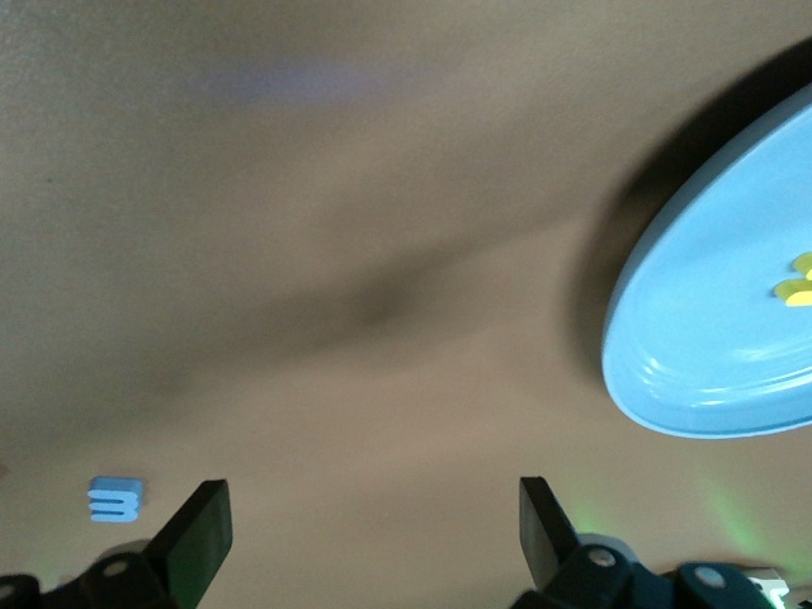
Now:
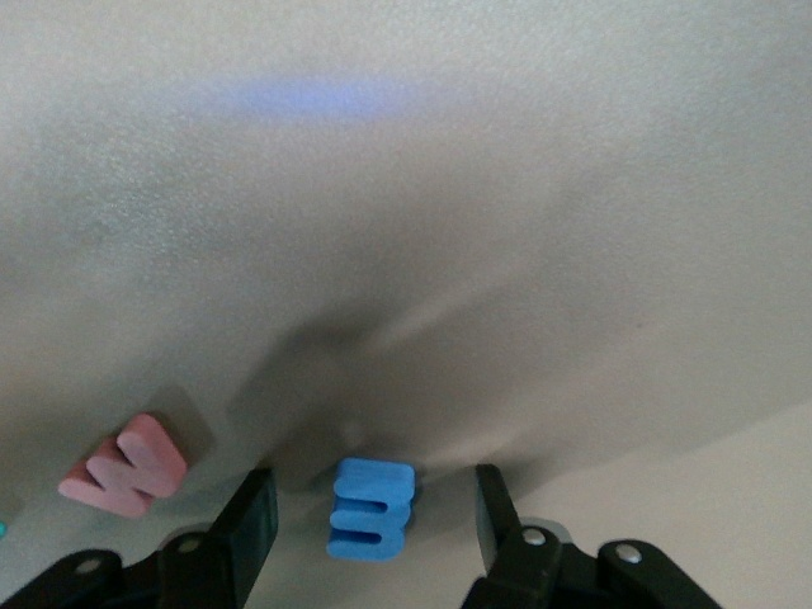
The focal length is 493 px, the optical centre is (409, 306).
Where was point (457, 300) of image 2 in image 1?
[148, 419]
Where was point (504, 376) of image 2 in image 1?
[185, 446]
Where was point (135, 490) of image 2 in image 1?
out of view
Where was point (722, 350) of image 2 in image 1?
[304, 440]
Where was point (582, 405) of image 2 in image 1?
[234, 458]
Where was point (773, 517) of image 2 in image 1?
[356, 498]
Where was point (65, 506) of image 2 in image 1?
out of view
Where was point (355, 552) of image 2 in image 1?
[109, 518]
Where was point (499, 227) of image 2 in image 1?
[163, 395]
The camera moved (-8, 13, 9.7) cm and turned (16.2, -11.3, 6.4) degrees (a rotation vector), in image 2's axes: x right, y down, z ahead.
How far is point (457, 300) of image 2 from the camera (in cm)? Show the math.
In image 1: (148, 419)
Lens distortion: small
With the camera's turn undone = (148, 419) rotated by (-16.2, 11.3, -6.4) degrees = (262, 589)
Shift in y = 589 - 300 = 289 px
Pixels from centre = 589 - 306 = 283 px
Depth = (focal length * move down - pixels from centre * move ahead) / shift = (493 * 13 - 283 * 9.7) / 289 = (6409 - 2745.1) / 289 = 3663.9 / 289 = 12.7 cm
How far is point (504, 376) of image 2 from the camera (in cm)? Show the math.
In image 1: (185, 446)
Lens distortion: small
With the camera's turn undone = (185, 446) rotated by (-16.2, 11.3, -6.4) degrees = (298, 620)
Shift in y = 620 - 376 = 244 px
Pixels from centre = 620 - 306 = 314 px
Depth = (focal length * move down - pixels from centre * move ahead) / shift = (493 * 13 - 314 * 9.7) / 244 = (6409 - 3045.8) / 244 = 3363.2 / 244 = 13.8 cm
